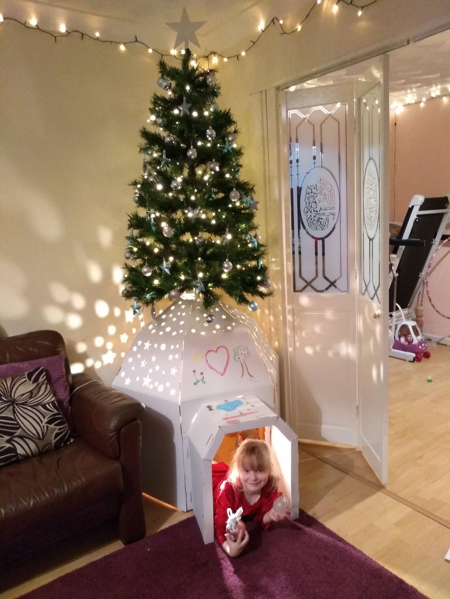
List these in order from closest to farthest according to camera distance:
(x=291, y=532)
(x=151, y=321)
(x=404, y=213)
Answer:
(x=291, y=532) < (x=151, y=321) < (x=404, y=213)

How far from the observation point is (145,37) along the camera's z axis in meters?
2.78

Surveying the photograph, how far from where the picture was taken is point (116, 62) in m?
2.74

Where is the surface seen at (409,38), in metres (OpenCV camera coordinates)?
(0.85, -1.20, 2.05)

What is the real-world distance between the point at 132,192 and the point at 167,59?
0.92 meters

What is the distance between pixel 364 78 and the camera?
245 cm

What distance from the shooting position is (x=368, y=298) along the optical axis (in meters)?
2.61

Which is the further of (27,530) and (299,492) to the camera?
(299,492)

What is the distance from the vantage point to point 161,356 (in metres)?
2.40

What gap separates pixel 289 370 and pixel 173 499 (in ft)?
3.54

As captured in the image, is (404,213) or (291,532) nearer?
(291,532)

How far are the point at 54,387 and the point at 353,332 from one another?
5.85ft

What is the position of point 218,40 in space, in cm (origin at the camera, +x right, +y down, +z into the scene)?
(-4, -168, 290)

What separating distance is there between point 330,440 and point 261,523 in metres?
0.96

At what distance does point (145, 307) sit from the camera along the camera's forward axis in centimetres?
273

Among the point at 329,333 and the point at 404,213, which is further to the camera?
the point at 404,213

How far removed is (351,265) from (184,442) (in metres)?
1.45

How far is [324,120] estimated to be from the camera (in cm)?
272

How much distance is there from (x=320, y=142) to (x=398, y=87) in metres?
1.97

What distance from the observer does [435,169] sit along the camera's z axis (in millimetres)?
4742

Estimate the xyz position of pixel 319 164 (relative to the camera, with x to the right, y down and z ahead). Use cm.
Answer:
(59, -84, 277)

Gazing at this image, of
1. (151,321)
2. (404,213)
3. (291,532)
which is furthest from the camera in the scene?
(404,213)

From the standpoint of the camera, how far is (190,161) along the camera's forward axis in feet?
7.41
